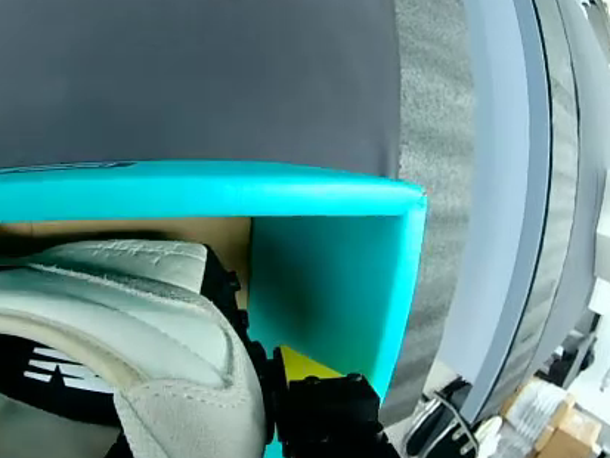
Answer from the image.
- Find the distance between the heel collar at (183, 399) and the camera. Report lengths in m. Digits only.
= 0.058
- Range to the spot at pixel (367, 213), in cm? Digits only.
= 7.5
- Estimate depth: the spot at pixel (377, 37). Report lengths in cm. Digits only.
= 22.1
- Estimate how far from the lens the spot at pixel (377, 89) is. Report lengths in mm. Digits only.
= 230
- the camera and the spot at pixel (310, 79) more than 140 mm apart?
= Yes
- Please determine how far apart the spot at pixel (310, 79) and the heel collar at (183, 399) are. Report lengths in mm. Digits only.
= 207
